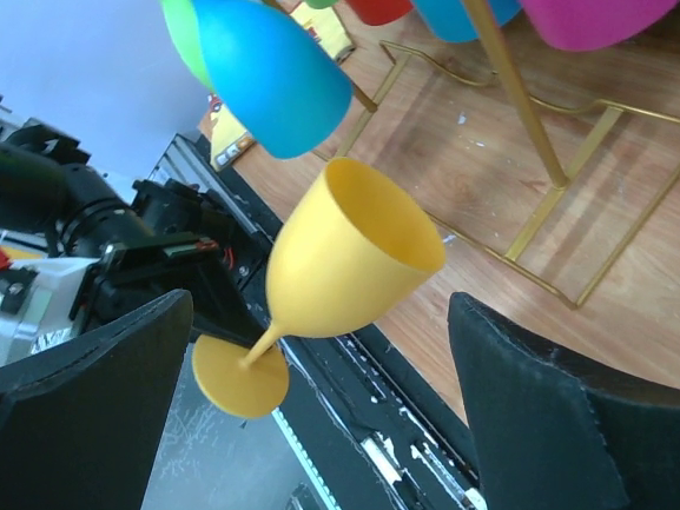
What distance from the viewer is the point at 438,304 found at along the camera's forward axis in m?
0.44

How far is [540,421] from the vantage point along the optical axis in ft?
0.27

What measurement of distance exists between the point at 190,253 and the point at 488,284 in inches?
10.21

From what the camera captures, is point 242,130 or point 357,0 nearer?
point 357,0

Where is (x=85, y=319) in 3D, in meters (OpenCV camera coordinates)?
(-0.162, 0.041, 0.289)

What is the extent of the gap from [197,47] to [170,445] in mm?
513

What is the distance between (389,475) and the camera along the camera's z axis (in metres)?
0.42

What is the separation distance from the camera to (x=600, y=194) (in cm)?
38.0

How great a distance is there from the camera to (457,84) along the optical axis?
1.642 ft

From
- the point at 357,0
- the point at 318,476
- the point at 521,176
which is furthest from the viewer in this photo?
the point at 318,476

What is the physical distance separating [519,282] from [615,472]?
359 millimetres

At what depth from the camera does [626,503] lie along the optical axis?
0.06 m

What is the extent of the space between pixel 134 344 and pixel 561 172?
32.2 centimetres

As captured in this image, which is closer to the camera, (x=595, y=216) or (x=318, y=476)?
(x=595, y=216)

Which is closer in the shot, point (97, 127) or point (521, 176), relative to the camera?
point (521, 176)

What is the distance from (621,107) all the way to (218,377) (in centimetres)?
35.7

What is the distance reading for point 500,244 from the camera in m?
0.42

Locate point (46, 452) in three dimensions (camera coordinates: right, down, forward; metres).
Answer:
(-0.048, 0.033, 0.075)

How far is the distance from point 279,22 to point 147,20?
565 mm

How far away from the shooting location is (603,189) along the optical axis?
379 mm

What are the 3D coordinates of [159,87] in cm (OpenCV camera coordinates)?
(-32.0, -29.7, 79.8)

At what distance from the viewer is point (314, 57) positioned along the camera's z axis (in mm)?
301

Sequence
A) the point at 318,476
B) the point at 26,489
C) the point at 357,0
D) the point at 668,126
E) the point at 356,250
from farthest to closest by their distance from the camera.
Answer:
1. the point at 318,476
2. the point at 668,126
3. the point at 357,0
4. the point at 356,250
5. the point at 26,489
